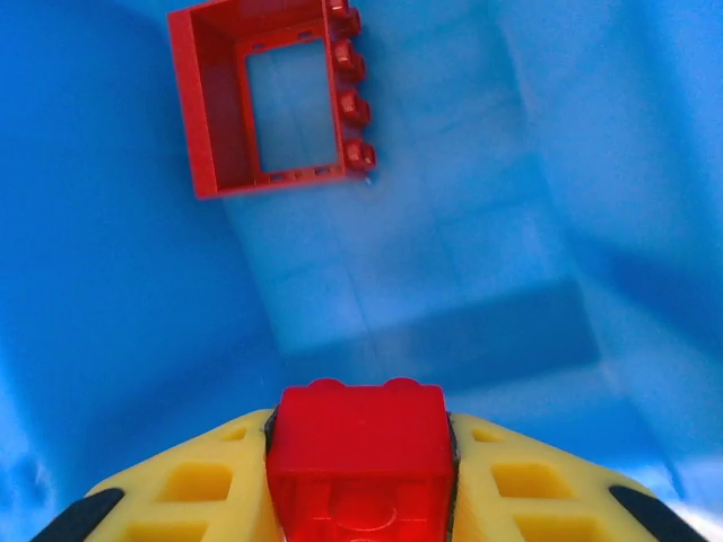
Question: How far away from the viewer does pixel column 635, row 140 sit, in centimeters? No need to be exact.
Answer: 15 cm, roughly.

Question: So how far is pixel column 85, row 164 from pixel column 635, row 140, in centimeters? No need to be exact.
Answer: The distance is about 18 cm.

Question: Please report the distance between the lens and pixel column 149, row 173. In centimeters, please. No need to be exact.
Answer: Close to 16 cm.

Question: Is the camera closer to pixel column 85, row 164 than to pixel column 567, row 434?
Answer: Yep.

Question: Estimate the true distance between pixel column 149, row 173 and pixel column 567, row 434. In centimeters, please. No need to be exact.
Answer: Around 18 cm, point to point.

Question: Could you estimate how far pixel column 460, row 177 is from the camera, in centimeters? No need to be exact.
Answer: Around 17 cm.

